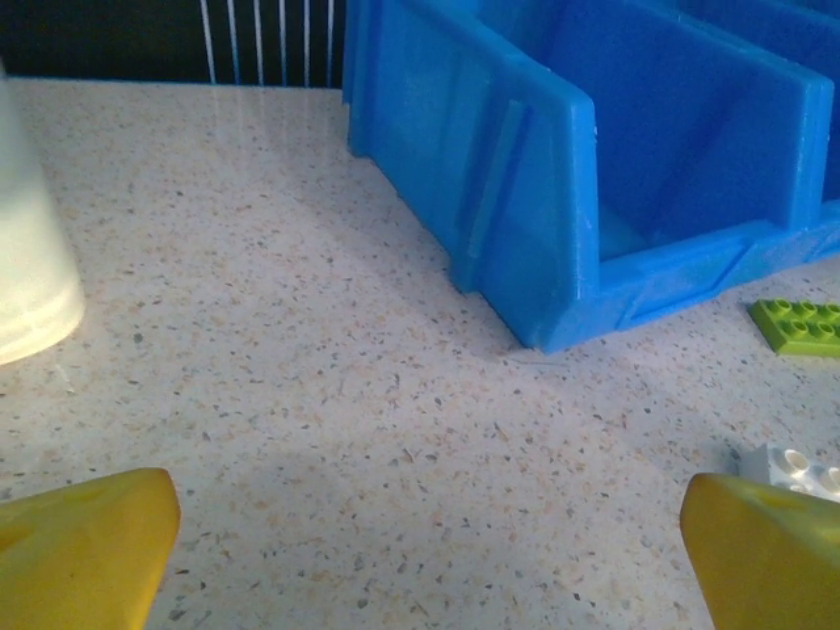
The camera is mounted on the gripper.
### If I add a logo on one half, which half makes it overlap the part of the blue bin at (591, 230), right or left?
right

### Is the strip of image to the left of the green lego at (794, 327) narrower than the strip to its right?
no

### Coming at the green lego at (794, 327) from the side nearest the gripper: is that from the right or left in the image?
left

